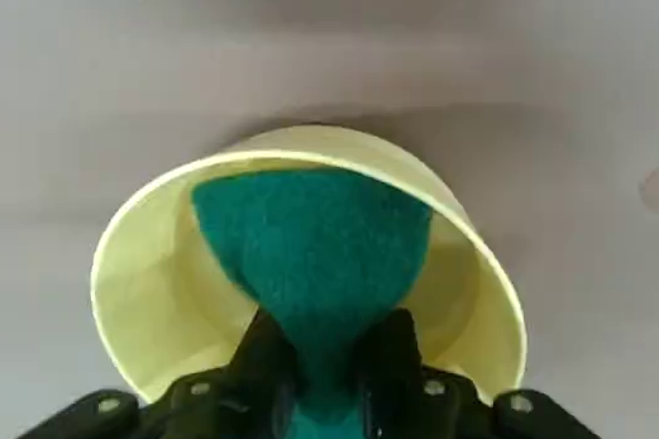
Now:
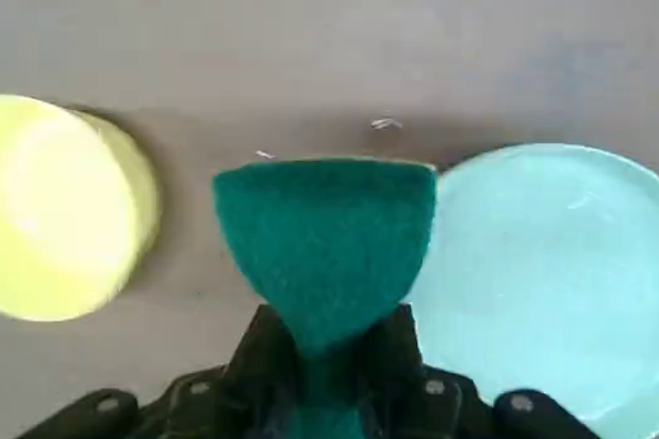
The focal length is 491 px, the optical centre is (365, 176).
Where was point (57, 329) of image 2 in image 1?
hidden
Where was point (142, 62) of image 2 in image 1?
[438, 9]
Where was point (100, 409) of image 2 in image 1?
on the gripper
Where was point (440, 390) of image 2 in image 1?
on the gripper
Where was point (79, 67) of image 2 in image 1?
[299, 29]
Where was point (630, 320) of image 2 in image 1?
out of view
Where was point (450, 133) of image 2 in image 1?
out of view
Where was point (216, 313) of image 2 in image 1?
hidden
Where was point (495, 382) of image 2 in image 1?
out of view
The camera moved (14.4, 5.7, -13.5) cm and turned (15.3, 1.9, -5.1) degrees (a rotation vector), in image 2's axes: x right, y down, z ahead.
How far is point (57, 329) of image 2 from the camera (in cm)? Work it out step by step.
In image 1: hidden, so can't triangulate
Depth by eye ≈ 31.6 cm
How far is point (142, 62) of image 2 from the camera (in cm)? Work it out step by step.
In image 1: (438, 9)
Lens distortion: small
Without the rotation = (438, 9) rotated by (-15.3, -1.9, 5.1) degrees = (426, 152)
Parallax in x = 426 − 142 = 284 px
Pixels from centre = 426 − 365 = 61 px
Depth = (focal length × move right − pixels from centre × move ahead) / parallax = (491 × 14.4 − 61 × (-13.5)) / 284 = (7070.4 − (-823.5)) / 284 = 7893.9 / 284 = 27.8 cm
